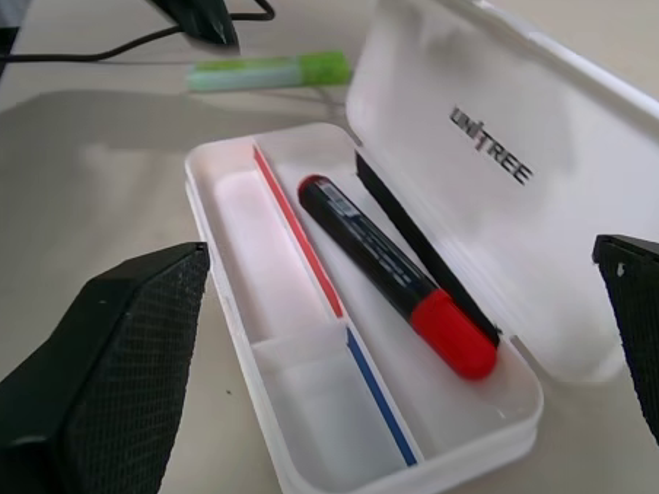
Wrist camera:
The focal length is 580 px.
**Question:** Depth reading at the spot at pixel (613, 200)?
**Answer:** approx. 0.165m

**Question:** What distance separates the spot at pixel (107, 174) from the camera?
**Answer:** approx. 0.296m

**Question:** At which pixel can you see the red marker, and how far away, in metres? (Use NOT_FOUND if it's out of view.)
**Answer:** (395, 279), 0.219m

